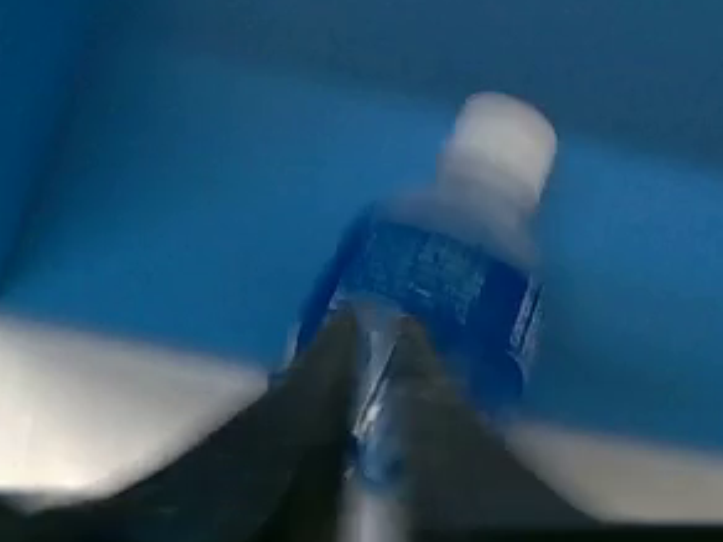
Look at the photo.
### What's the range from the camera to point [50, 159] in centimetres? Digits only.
31.9

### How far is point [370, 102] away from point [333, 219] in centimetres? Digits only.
4.8

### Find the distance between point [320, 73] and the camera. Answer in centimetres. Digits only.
34.8

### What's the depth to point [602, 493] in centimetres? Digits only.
32.1

